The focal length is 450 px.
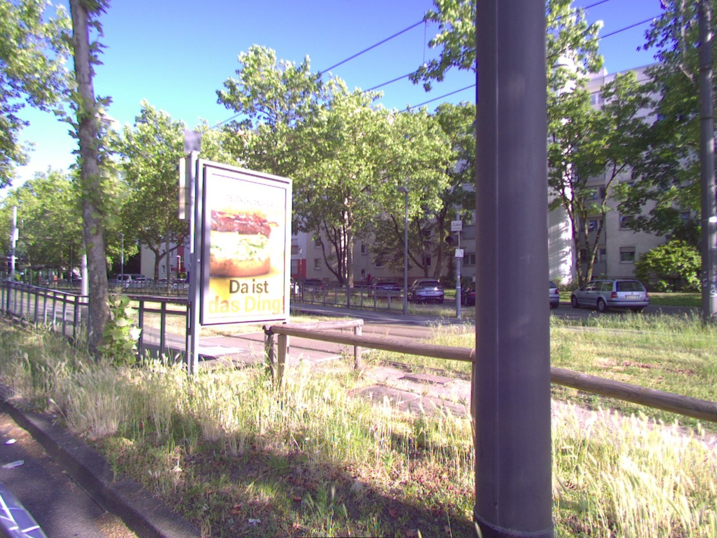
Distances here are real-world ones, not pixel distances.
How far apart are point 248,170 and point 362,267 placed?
47642mm

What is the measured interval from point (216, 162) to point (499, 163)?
4.21 metres

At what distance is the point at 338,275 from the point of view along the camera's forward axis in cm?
5100

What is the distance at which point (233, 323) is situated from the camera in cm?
556

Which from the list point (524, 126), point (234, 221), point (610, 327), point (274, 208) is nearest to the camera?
point (524, 126)

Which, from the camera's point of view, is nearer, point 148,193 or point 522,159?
point 522,159

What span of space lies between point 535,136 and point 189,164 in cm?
703

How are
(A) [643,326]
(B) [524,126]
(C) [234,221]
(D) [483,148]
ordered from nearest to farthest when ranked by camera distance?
1. (B) [524,126]
2. (D) [483,148]
3. (C) [234,221]
4. (A) [643,326]

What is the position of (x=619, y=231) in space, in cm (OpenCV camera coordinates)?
(2224, -311, 3874)

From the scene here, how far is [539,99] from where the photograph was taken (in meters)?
1.90

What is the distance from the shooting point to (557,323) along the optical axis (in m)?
13.4

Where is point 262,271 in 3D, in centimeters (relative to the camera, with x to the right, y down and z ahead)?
(-127, 4, 590)

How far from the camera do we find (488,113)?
208cm

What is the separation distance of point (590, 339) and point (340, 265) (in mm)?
35368

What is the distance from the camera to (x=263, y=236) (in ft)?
19.4

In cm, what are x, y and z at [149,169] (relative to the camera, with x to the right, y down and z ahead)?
(-1352, -621, 2847)

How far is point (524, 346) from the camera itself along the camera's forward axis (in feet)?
27.5

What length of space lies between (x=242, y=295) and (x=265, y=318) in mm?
476

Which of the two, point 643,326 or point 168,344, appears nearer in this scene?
point 168,344

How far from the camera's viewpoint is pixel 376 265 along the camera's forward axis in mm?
47531

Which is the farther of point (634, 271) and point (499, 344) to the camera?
point (634, 271)

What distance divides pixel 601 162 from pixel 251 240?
119 ft

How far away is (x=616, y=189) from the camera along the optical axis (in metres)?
31.9
